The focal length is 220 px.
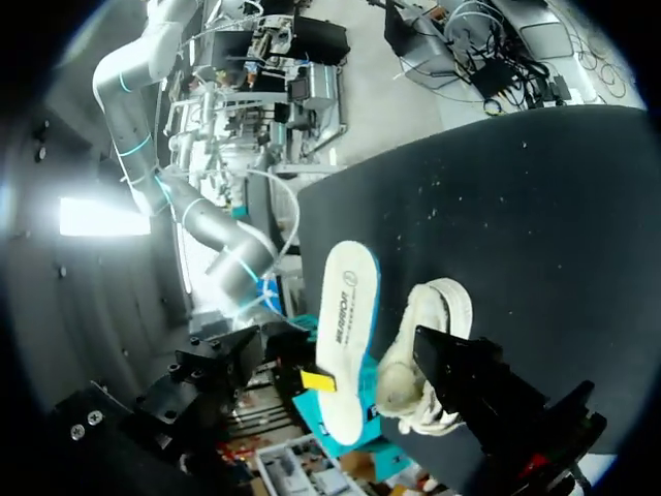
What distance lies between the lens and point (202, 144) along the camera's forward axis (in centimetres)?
148.2

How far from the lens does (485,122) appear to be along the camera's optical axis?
161 millimetres

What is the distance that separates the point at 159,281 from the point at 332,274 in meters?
5.556

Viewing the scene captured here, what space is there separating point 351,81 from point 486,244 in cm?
187.9

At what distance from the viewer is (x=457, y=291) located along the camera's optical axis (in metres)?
0.227

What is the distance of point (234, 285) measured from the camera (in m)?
0.371

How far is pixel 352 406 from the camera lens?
0.585 feet

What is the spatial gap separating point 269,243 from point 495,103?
95.8 cm

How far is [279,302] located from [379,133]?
1.363 m

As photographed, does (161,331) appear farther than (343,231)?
Yes

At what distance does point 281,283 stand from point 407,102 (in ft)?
4.625

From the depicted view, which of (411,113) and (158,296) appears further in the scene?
(158,296)

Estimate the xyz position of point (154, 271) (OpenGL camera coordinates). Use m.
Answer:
(-4.098, -0.396, -3.644)

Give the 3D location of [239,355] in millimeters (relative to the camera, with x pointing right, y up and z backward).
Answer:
(-39, -41, -74)

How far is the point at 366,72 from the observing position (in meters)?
1.238

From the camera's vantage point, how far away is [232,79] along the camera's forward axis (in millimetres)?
1549

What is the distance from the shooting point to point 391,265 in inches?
13.66

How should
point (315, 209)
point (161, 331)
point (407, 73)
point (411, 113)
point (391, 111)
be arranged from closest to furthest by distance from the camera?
1. point (315, 209)
2. point (407, 73)
3. point (411, 113)
4. point (391, 111)
5. point (161, 331)

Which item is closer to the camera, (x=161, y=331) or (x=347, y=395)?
(x=347, y=395)

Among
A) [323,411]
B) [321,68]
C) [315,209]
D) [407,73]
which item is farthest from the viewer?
[321,68]

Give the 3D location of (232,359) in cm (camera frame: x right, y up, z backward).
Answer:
(-3.9, -4.0, -6.9)

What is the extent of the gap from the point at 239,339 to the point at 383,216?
0.307 metres

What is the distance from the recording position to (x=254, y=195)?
1.687 m
